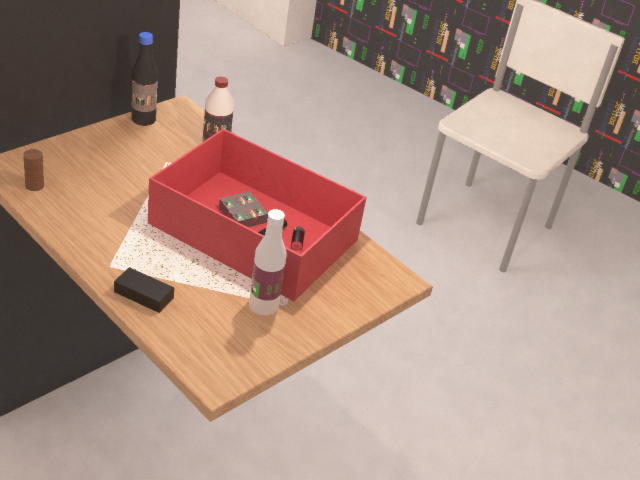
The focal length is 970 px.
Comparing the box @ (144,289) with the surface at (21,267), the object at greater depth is the surface at (21,267).
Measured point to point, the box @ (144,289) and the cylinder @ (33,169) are 0.42 m apart.
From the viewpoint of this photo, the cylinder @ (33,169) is 2.08 m away.
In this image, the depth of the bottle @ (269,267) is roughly 1.84 m.
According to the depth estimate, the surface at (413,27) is 4.45 m from the camera.
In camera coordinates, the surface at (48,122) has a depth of 2.32 m.
